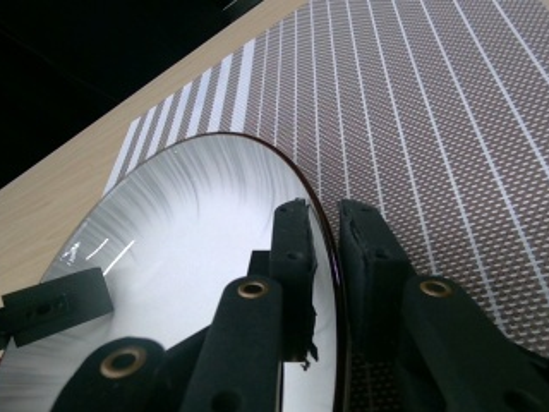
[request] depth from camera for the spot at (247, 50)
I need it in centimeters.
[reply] 28.2 cm
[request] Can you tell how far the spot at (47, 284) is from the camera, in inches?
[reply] 6.4 in
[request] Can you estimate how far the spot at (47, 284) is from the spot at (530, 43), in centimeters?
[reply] 21.6 cm
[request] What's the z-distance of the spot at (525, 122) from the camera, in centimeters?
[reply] 12.0 cm
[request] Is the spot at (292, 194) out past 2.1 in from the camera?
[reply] yes
